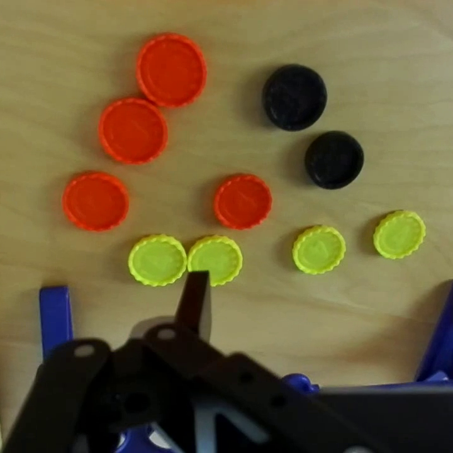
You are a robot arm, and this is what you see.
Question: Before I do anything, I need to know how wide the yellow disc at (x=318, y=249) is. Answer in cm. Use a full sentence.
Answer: The breadth of the yellow disc at (x=318, y=249) is about 3.2 centimeters.

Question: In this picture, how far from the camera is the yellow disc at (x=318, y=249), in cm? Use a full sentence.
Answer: Along the camera's viewing axis, the yellow disc at (x=318, y=249) is 27.7 centimeters out.

